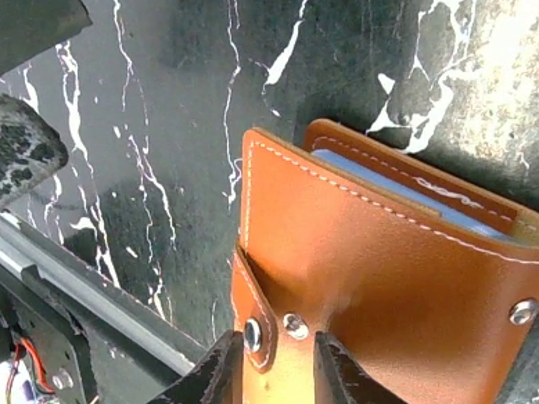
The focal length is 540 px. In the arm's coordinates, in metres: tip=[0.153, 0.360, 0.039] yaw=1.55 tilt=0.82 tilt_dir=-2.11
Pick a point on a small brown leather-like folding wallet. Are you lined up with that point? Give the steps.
Small brown leather-like folding wallet: at (369, 246)
Where the gripper would land, going straight down: (280, 347)
Offset right in the image ≈ 0.020 m
Offset up in the image ≈ 0.034 m
Image right, in the arm's axes = (cos(yaw), sin(yaw)) = (cos(1.55), sin(1.55)) = (0.021, 1.000)
Image up, in the arm's axes = (-sin(yaw), cos(yaw)) = (-1.000, 0.021)
Move = offset right * image right + offset up * image up = 0.020 * (0.021, 1.000) + 0.034 * (-1.000, 0.021) = (-0.034, 0.021) m
New position = tip + move = (0.153, 0.360) + (-0.034, 0.021) = (0.119, 0.381) m
Length of the move = sqrt((-0.034)^2 + 0.021^2) = 0.040 m
Lined up (within 0.02 m)? 0.040 >= 0.02, so no
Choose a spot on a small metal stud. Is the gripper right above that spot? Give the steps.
Small metal stud: at (523, 311)
Where the gripper would land, going straight down: (280, 347)
Offset right in the image ≈ 0.055 m
Offset up in the image ≈ 0.027 m
Image right, in the arm's axes = (cos(yaw), sin(yaw)) = (cos(1.55), sin(1.55)) = (0.021, 1.000)
Image up, in the arm's axes = (-sin(yaw), cos(yaw)) = (-1.000, 0.021)
Move = offset right * image right + offset up * image up = 0.055 * (0.021, 1.000) + 0.027 * (-1.000, 0.021) = (-0.026, 0.056) m
New position = tip + move = (0.153, 0.360) + (-0.026, 0.056) = (0.127, 0.416) m
Length of the move = sqrt((-0.026)^2 + 0.056^2) = 0.062 m
Lined up (within 0.02 m)? 0.062 >= 0.02, so no
